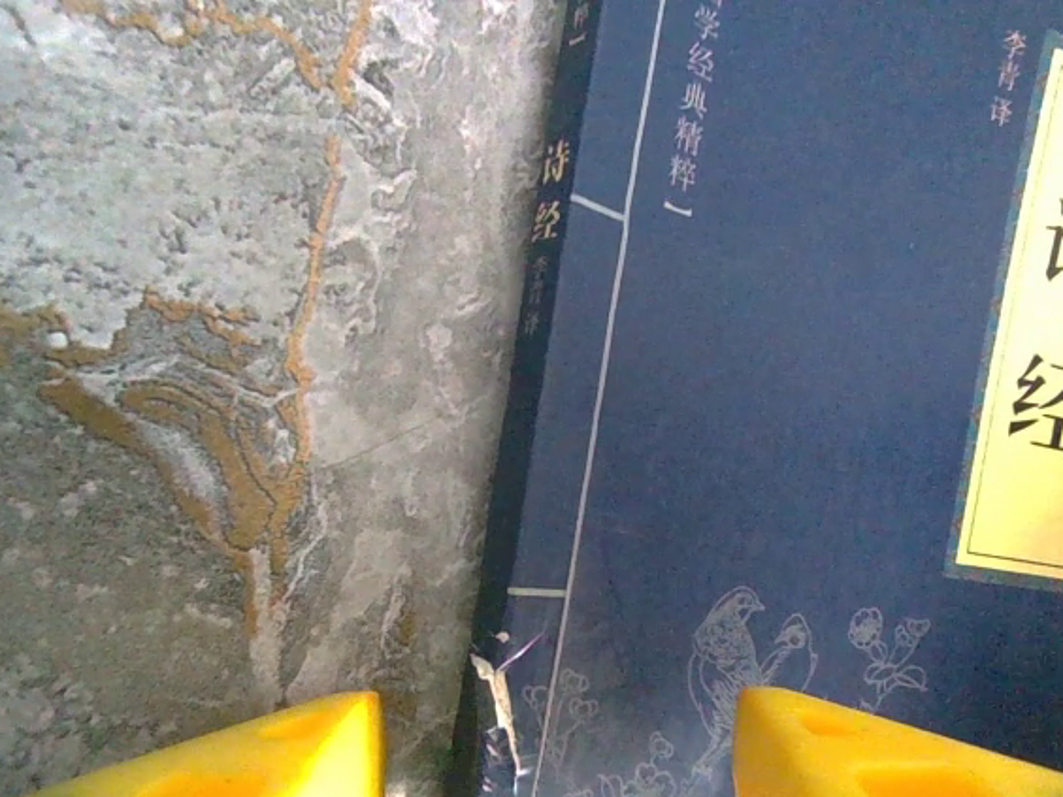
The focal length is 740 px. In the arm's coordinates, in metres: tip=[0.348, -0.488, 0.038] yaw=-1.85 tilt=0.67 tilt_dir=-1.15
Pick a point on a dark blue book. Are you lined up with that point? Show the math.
Dark blue book: pixel (820, 451)
Going straight down, the gripper lands at: (541, 721)
Error right in the image ≈ 0.048 m
Error up in the image ≈ 0.035 m
Image right, in the arm's axes = (cos(yaw), sin(yaw)) = (cos(-1.85), sin(-1.85)) = (-0.276, -0.961)
Image up, in the arm's axes = (-sin(yaw), cos(yaw)) = (0.961, -0.276)
Move = error right × image right + error up × image up = 0.048 × (-0.276, -0.961) + 0.035 × (0.961, -0.276) = (0.020, -0.056) m
Target = tip + move = (0.348, -0.488) + (0.020, -0.056) = (0.368, -0.544) m
Distance to move = √(0.020² + (-0.056)²) = 0.059 m
Lined up (within 0.02 m)? 0.059 ≥ 0.02, so no
